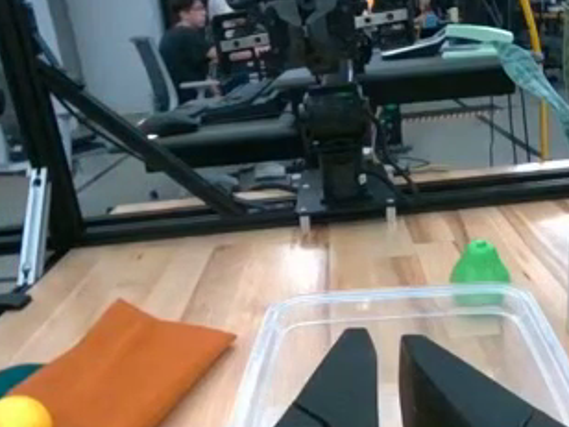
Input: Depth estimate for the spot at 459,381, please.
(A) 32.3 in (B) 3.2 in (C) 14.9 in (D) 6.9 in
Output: B
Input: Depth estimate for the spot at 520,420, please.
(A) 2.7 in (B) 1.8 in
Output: A
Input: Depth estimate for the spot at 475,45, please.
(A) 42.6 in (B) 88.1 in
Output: A
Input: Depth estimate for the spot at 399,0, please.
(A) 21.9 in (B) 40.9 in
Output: A
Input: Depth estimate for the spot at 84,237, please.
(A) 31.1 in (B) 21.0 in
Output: A
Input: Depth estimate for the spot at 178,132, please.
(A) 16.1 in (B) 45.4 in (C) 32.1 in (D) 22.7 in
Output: B
